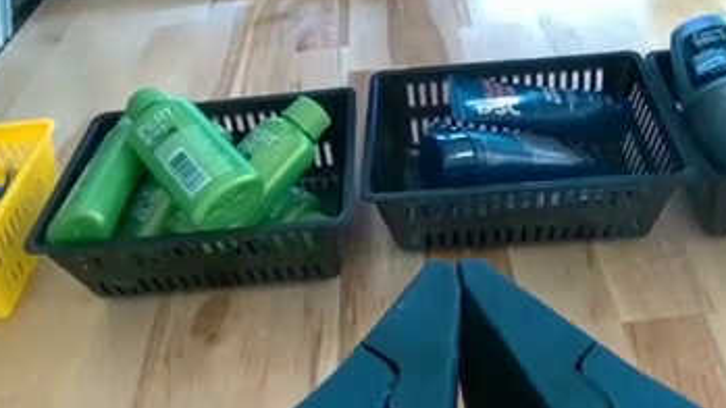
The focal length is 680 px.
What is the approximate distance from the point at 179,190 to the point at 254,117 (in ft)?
0.29

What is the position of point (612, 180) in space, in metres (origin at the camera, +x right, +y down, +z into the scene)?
(0.112, -0.011, 0.297)

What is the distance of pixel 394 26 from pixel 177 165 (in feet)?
0.92

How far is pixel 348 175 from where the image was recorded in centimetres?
32.9

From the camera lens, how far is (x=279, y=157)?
34.2 centimetres

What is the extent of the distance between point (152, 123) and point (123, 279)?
0.258 ft

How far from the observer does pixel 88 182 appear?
33.6cm

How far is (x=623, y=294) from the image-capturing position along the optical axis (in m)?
0.31

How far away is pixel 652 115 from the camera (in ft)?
1.10

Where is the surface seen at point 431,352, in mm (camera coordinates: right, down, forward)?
(7, 16, 73)

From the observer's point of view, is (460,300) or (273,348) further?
(273,348)

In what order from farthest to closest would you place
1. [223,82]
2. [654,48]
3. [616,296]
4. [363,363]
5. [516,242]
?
[223,82] → [654,48] → [516,242] → [616,296] → [363,363]

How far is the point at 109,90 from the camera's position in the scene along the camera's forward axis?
52.5 centimetres

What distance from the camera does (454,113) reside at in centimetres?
35.8

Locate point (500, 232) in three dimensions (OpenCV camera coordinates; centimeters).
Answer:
(6.9, 1.4, 33.7)

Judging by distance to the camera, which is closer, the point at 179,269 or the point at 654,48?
the point at 179,269

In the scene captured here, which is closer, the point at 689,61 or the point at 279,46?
the point at 689,61

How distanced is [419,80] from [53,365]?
24.0cm

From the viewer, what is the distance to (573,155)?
13.64 inches

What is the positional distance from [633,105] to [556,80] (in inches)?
1.77

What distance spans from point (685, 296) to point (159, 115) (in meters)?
0.27

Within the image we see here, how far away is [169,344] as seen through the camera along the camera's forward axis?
0.33 metres

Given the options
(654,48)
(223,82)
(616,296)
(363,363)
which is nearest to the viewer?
(363,363)
